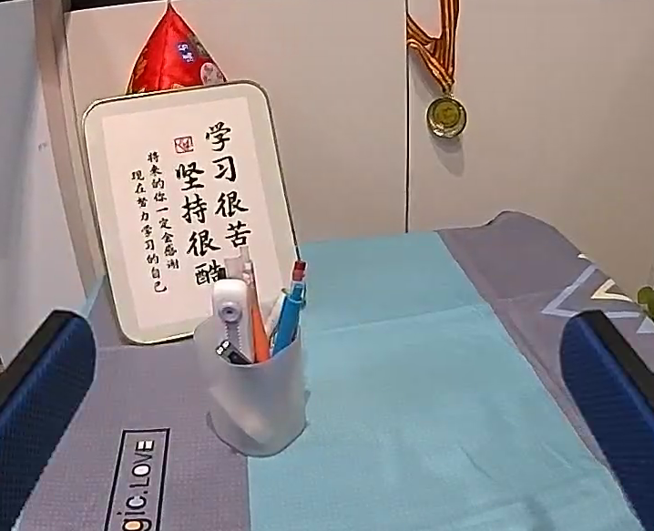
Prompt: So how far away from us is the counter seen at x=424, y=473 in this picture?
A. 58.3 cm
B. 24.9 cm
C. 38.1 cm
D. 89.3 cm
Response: C

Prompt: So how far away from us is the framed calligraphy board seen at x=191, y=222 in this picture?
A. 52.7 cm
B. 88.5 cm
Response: A

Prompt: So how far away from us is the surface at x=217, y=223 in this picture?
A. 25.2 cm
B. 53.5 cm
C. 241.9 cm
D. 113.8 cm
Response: B

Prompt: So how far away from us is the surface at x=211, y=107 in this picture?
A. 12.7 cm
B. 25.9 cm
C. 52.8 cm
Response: C

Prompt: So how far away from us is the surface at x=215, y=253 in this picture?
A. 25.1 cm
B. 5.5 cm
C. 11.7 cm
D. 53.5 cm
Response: D

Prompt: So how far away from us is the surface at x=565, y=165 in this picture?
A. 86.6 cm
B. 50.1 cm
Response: A

